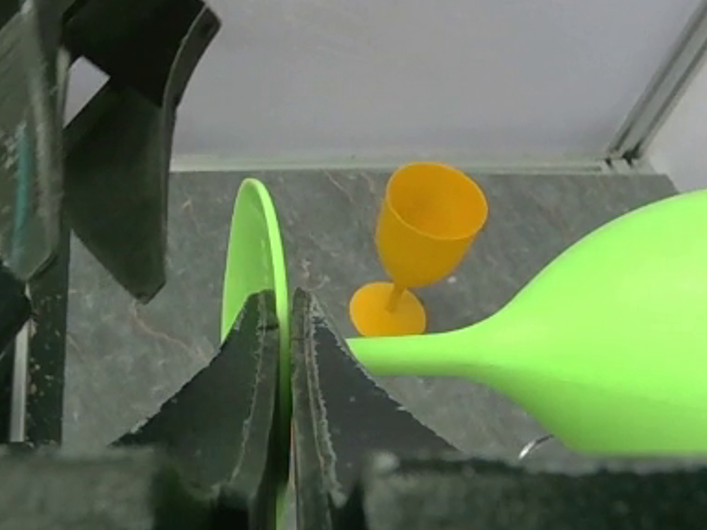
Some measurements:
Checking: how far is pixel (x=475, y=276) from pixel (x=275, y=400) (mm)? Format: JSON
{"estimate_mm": 742}

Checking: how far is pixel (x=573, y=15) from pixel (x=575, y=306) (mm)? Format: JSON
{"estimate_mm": 767}

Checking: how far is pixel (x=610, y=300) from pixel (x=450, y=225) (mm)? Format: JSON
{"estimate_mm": 505}

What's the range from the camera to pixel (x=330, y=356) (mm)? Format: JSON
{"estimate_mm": 108}

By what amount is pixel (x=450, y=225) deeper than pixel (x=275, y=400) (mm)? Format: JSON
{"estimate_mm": 575}

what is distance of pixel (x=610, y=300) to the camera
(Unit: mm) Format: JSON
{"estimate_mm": 170}

